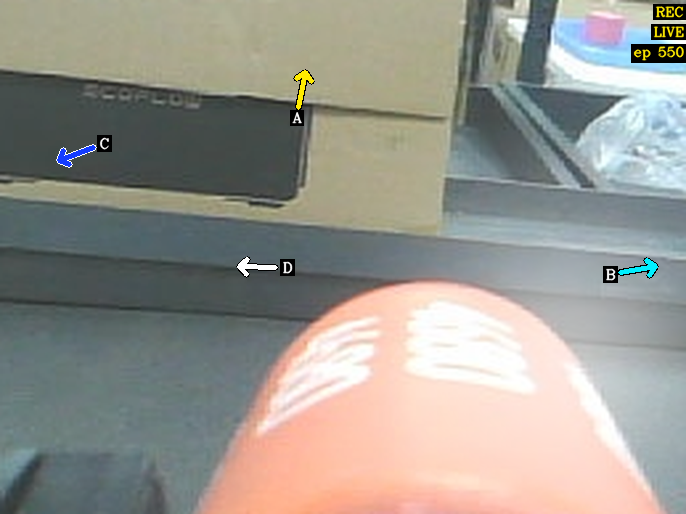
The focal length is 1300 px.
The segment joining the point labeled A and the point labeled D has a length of 15 centimeters.
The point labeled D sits 94 centimeters from the camera.
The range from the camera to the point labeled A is 92 centimeters.
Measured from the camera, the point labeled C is 92 centimeters away.
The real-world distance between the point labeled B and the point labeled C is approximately 44 centimeters.
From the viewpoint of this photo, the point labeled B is 98 centimeters away.
